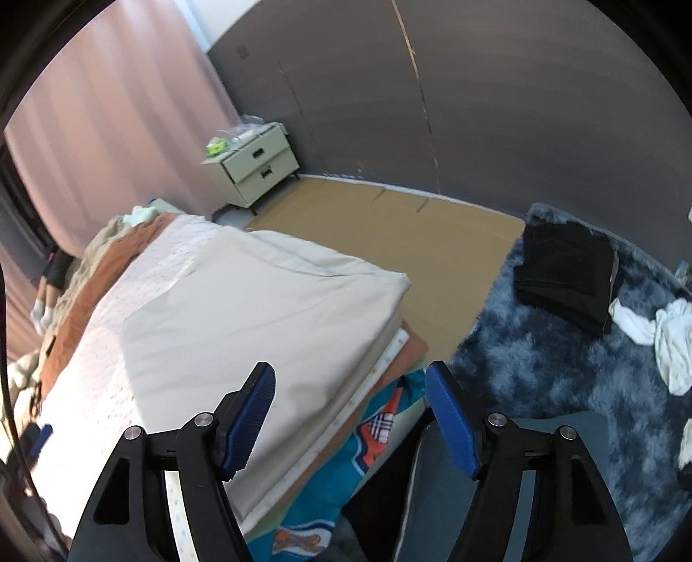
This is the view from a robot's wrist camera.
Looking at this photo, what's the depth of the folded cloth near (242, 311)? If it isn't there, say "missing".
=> From where the picture was taken, the folded cloth near (242, 311) is about 29.1 centimeters away.
